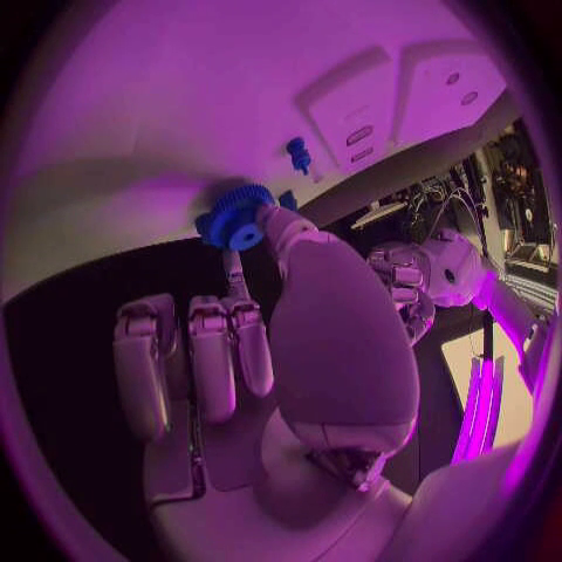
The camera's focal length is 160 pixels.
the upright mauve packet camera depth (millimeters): not in view
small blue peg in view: true
